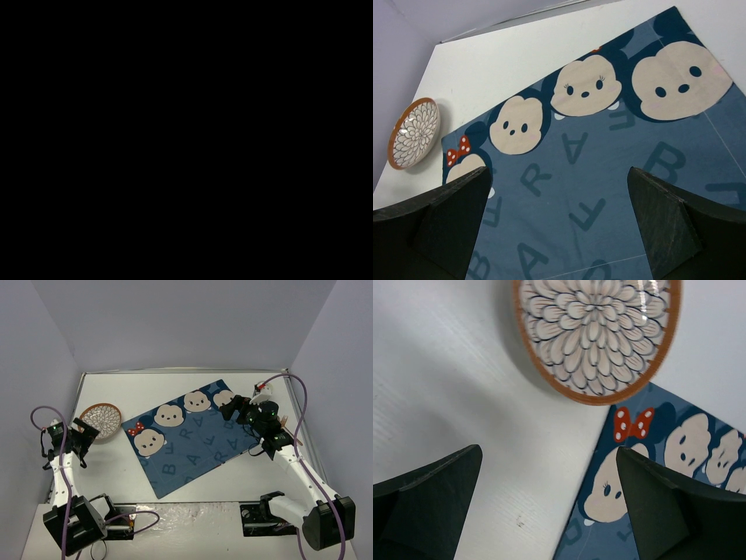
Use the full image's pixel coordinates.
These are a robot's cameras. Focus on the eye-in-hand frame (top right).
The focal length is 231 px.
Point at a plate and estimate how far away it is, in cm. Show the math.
Location: (415, 133)
Edges: (394, 169), (434, 101)
Size in the image = √((434 − 394)² + (169 − 101)²) = 79 px
Physical size ≈ 20.2 cm
Depth = focal length × physical size ÷ size in the image = 231 × 20.2 ÷ 79 = 59.1 cm
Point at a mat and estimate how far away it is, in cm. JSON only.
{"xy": [606, 175], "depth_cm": 35.3}
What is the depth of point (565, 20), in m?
0.522
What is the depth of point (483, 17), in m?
0.672
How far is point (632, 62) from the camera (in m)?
0.401
